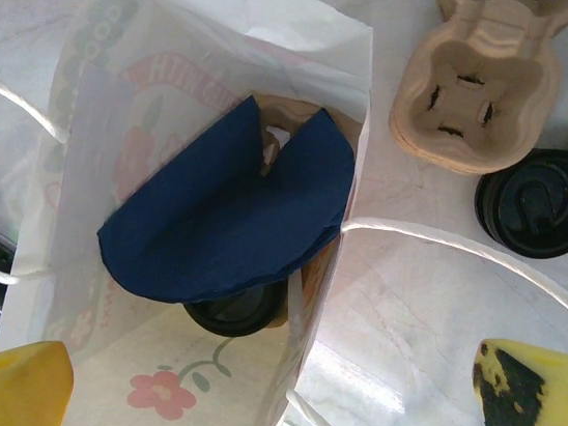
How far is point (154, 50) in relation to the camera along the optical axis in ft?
0.704

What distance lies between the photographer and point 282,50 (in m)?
0.188

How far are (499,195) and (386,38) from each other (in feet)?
0.591

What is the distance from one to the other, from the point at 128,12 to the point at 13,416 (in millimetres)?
169

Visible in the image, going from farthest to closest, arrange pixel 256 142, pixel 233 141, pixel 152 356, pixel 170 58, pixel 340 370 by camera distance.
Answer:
pixel 340 370 > pixel 256 142 > pixel 233 141 > pixel 152 356 > pixel 170 58

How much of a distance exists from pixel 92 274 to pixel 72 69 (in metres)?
0.115

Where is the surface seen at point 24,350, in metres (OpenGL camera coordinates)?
(-0.053, -0.028, -0.081)

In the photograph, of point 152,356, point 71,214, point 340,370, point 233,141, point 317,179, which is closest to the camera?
point 71,214

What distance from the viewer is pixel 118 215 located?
0.237m

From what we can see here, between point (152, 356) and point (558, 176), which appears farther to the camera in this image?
point (558, 176)

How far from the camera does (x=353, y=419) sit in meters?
0.418

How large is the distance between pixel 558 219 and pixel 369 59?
29.0cm

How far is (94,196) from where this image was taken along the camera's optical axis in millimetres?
211

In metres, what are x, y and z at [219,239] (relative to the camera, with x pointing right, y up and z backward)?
(-0.044, -0.018, -0.278)

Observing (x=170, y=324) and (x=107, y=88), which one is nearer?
(x=107, y=88)

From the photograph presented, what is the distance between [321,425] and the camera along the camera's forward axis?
13.9 cm

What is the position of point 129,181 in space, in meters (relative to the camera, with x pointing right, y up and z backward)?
(-0.094, 0.019, -0.243)

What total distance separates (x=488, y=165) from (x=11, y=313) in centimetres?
31.6

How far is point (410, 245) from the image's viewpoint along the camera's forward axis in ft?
1.314

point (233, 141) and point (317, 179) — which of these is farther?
point (233, 141)

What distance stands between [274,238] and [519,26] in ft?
0.782

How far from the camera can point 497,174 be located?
353 mm

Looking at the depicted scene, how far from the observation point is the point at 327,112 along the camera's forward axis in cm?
35.1
